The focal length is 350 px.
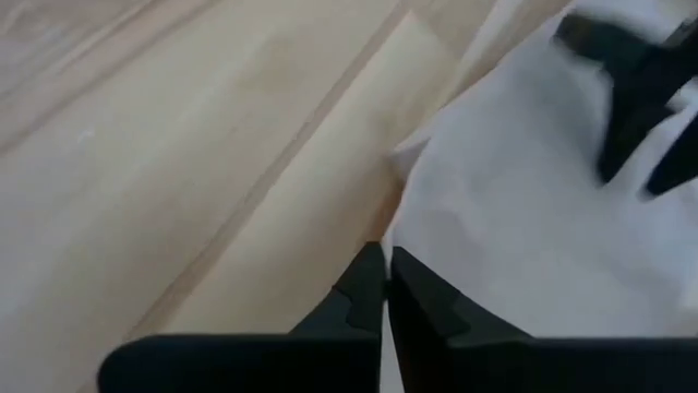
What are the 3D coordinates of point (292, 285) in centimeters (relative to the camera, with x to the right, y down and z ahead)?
(-2.5, 3.8, 15.3)

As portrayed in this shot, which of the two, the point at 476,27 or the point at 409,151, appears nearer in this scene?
the point at 409,151

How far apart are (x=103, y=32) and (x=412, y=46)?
150mm

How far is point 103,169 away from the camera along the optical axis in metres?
0.129

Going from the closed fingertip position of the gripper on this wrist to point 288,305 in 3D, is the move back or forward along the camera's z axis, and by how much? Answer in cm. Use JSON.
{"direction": "forward", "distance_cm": 4.2}

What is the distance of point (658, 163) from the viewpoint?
24.9 centimetres

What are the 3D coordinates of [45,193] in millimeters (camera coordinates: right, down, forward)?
(-106, -2, 121)

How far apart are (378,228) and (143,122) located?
0.112 metres

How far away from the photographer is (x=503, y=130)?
219mm

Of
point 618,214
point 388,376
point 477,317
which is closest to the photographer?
point 477,317

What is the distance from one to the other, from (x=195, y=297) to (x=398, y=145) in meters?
0.120

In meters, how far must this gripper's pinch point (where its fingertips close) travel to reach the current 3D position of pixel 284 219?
0.062

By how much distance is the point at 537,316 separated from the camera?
0.207m

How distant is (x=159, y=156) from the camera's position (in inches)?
5.44

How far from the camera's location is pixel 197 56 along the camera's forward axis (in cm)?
15.0

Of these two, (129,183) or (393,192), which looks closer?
(129,183)

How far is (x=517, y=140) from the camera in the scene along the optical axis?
0.730 ft

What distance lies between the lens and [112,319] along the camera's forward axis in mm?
124

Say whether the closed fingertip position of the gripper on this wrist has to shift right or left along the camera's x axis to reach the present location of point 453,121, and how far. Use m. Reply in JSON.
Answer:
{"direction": "right", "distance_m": 0.049}

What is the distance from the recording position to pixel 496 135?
216mm

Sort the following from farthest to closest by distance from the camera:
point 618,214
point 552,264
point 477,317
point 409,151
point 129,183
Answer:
point 618,214
point 552,264
point 409,151
point 129,183
point 477,317

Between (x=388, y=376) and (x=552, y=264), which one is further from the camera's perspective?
(x=552, y=264)

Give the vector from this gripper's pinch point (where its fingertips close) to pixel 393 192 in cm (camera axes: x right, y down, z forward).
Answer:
(1.2, -2.1, 7.3)

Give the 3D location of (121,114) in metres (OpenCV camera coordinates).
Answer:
(-0.088, -0.032, 0.135)

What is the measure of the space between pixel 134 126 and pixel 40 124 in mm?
29

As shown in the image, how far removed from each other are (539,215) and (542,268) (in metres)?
0.032

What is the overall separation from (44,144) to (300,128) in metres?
0.096
